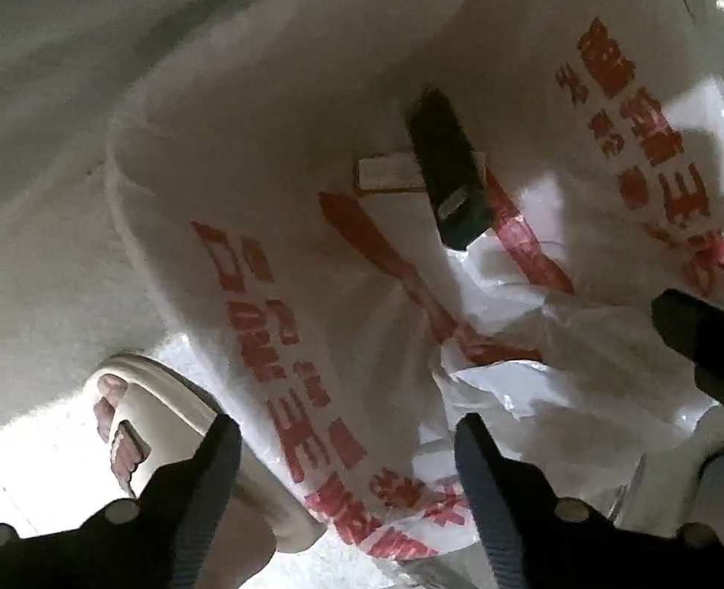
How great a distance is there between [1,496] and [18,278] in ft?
1.227

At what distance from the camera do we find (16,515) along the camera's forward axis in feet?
1.590

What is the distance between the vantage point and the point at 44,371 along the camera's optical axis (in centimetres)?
41.4

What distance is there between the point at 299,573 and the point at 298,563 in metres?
0.022

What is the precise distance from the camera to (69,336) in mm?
396

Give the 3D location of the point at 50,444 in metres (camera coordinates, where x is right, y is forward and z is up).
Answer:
(-0.379, 0.443, -0.182)

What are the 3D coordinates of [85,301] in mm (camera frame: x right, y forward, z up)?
(-269, 388, -6)

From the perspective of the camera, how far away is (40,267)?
1.265 ft

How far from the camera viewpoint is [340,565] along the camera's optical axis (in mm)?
507

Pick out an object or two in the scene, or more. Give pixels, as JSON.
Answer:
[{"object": "white plastic bag", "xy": [352, 254]}, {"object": "dark box", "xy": [449, 172]}]

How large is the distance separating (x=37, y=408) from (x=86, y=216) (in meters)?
0.247

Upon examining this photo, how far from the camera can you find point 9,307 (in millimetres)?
397

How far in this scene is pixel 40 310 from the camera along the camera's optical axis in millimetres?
396
